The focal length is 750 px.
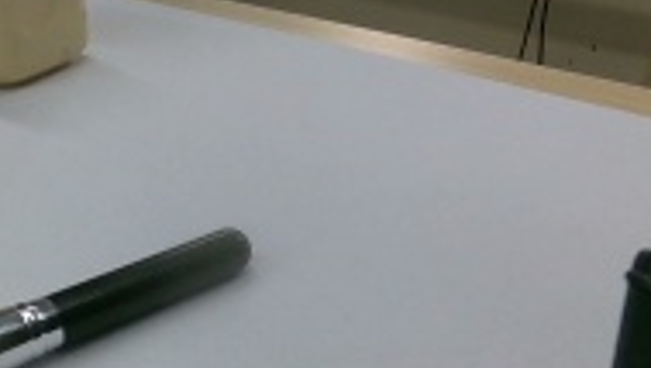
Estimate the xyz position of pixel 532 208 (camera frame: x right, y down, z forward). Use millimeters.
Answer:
(82, 10, 329)

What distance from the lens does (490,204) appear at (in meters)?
0.329

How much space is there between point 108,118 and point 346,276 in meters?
0.173

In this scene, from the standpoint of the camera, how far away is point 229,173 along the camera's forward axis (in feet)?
1.106

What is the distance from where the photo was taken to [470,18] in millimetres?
1544

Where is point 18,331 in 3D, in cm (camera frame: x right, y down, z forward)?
(-9.2, 4.4, 21.1)

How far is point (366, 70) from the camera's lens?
458mm

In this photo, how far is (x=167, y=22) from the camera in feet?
1.723

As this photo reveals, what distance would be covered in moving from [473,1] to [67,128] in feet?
4.164

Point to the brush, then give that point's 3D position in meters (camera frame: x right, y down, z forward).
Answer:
[111, 304], at (-0.068, 0.039, 0.231)

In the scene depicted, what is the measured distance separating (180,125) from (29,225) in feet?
0.365

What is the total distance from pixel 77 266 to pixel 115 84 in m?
0.181

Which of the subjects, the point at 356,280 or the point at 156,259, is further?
the point at 356,280

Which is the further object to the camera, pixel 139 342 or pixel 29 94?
pixel 29 94

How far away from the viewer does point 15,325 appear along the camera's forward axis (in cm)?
21.1

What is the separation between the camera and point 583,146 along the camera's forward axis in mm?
385

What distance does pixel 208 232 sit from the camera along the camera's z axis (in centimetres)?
29.4

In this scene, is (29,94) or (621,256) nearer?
(621,256)
